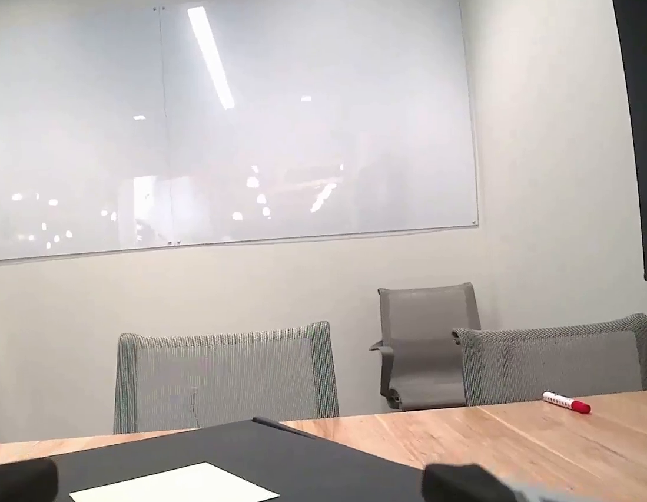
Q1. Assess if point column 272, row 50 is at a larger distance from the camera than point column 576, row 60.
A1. Yes.

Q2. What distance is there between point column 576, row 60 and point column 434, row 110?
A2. 1.03 metres.

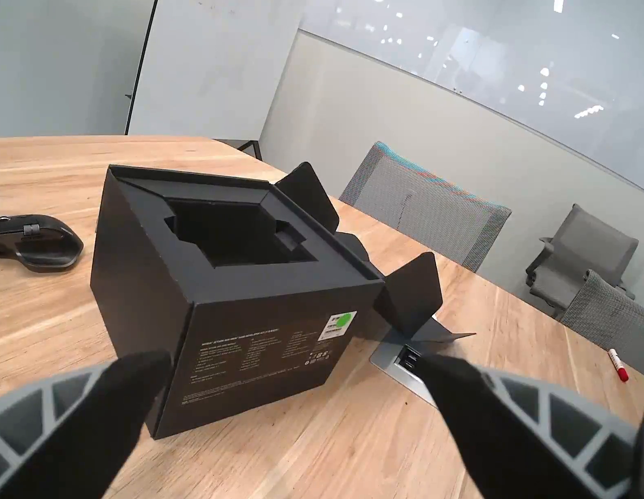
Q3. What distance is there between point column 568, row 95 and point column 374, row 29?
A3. 1.32 metres.

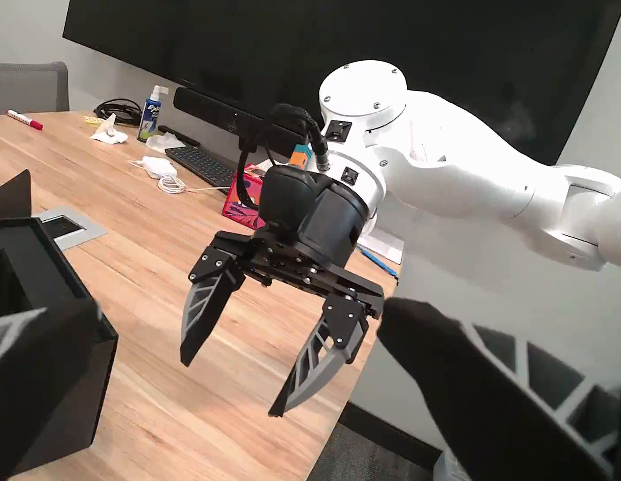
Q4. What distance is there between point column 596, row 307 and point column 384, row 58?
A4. 0.95 metres.

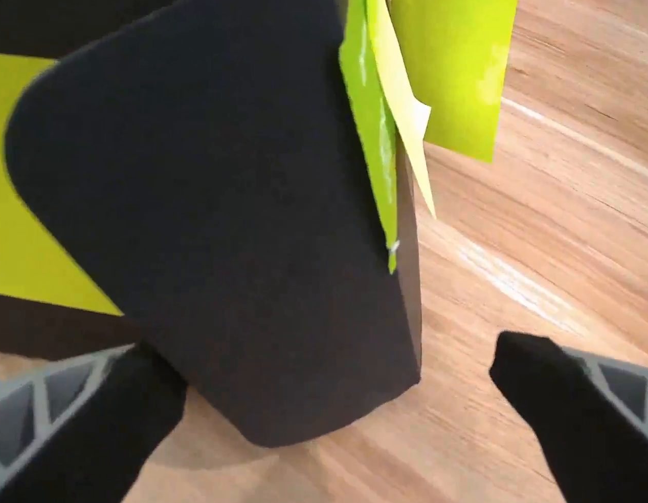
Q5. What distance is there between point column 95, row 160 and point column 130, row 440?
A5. 0.06 metres.

